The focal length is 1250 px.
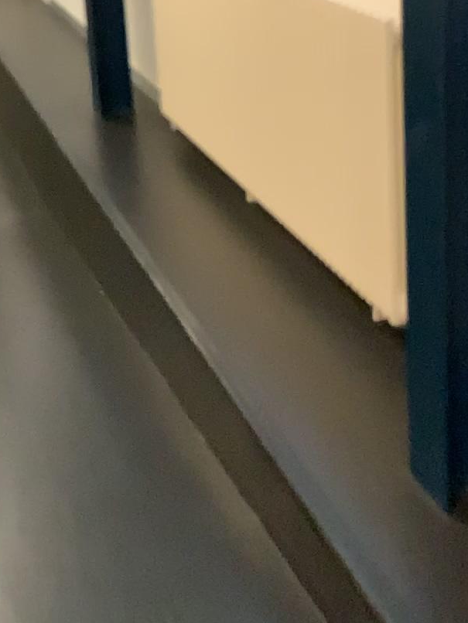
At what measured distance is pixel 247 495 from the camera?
299 cm

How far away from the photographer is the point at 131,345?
4010mm

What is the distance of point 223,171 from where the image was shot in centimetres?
433

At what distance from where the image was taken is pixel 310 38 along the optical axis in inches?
125

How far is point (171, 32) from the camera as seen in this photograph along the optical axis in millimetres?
4576

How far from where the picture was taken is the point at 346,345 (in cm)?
314

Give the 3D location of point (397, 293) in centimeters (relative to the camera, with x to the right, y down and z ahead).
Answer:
(35, -4, 271)

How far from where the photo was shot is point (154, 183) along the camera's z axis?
4.37m

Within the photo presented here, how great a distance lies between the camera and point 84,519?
297cm

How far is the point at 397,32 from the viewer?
2231 millimetres
